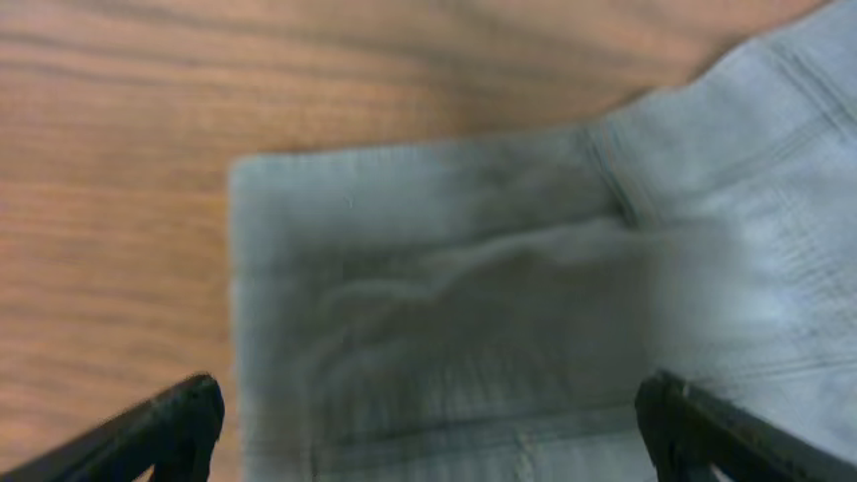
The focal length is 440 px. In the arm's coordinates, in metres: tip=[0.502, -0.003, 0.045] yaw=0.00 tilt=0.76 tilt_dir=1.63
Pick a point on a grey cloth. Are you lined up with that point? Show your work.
Grey cloth: at (477, 276)
Where the gripper would land, going straight down: (437, 390)
Error right in the image ~ 0.014 m
Error up in the image ~ 0.038 m
Image right, in the arm's axes = (cos(yaw), sin(yaw)) = (cos(0.00), sin(0.00)) = (1.000, 0.000)
Image up, in the arm's axes = (-sin(yaw), cos(yaw)) = (0.000, 1.000)
Move = error right * image right + error up * image up = 0.014 * (1.000, 0.000) + 0.038 * (0.000, 1.000) = (0.014, 0.038) m
New position = tip + move = (0.502, -0.003) + (0.014, 0.038) = (0.516, 0.035) m
Length of the move = sqrt(0.014**2 + 0.038**2) = 0.040 m
Lined up (within 0.02 m)? 0.040 >= 0.02, so no
